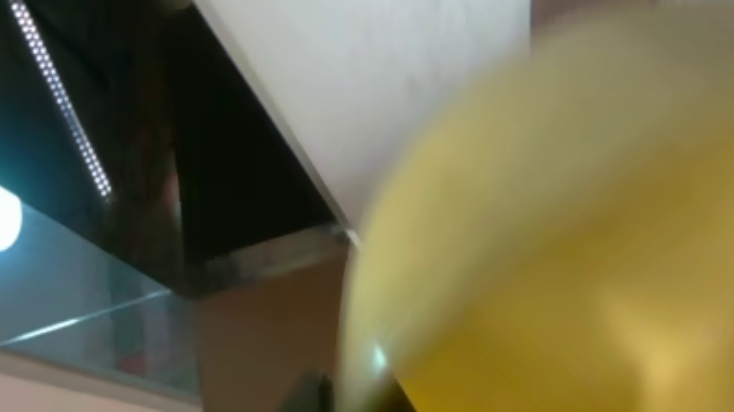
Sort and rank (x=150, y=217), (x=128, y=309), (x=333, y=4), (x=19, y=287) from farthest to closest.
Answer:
1. (x=128, y=309)
2. (x=19, y=287)
3. (x=150, y=217)
4. (x=333, y=4)

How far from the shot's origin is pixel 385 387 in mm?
83

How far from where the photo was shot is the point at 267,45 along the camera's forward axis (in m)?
0.741

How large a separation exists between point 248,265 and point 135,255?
0.787ft

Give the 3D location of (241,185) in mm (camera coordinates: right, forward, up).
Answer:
(-227, 1072, 37)

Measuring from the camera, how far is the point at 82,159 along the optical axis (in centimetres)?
99.5

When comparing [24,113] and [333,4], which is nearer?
[333,4]

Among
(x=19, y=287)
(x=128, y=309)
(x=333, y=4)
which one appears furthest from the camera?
(x=128, y=309)

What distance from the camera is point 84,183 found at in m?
1.049

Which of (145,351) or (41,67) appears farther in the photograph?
(145,351)

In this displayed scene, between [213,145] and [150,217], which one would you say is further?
[150,217]

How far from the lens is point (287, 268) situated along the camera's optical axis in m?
1.317

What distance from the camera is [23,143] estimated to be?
94.8cm

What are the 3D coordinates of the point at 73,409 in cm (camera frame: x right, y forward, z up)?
(-92.6, 187.2, -63.9)

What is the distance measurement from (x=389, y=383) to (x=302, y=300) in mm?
1216

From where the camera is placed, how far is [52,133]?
94.9 centimetres

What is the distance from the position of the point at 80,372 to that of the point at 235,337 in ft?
2.973

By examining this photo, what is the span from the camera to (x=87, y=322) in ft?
6.032

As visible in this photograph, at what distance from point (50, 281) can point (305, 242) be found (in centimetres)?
87.3

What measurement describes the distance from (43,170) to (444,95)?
0.689 meters

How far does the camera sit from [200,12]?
67.6cm

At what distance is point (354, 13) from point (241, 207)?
534 mm

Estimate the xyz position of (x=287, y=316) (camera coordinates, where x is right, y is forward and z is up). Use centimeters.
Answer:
(-16.9, 127.2, -23.3)
